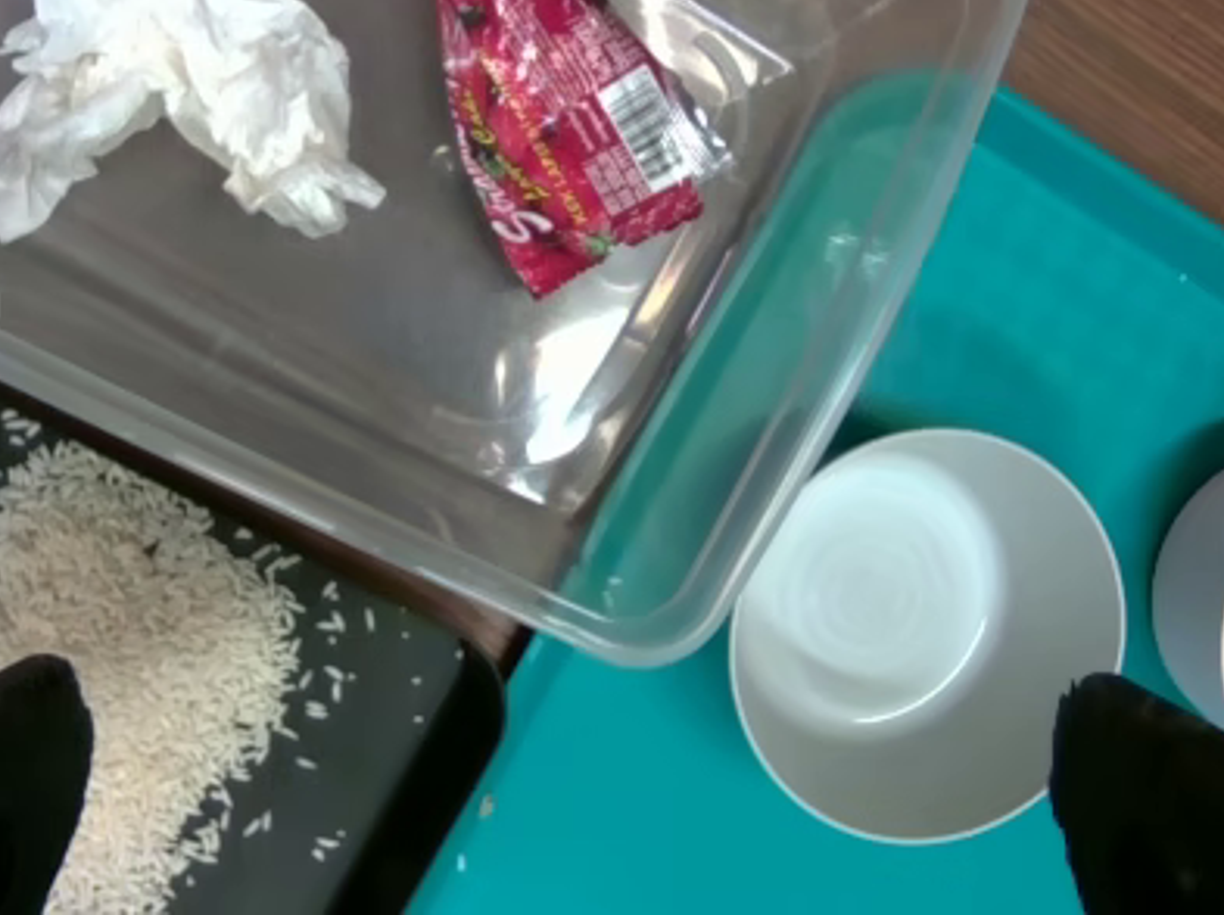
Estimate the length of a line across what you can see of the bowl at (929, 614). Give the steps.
Actual size ≈ 12.3 cm
Edge pixels: (818, 817), (1033, 456)
Size in the image = sqrt((1033 - 818)^2 + (817 - 456)^2) = 420 px
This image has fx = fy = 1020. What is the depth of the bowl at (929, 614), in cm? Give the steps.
Distance from the camera = focal length * actual size / size in the image = 1020 * 12.3 / 420 = 29.9 cm
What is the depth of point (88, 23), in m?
0.232
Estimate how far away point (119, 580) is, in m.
0.294
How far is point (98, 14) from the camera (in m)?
0.232
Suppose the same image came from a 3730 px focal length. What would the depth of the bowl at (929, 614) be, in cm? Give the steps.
Distance from the camera = focal length * actual size / size in the image = 3730 * 12.3 / 420 = 109.2 cm
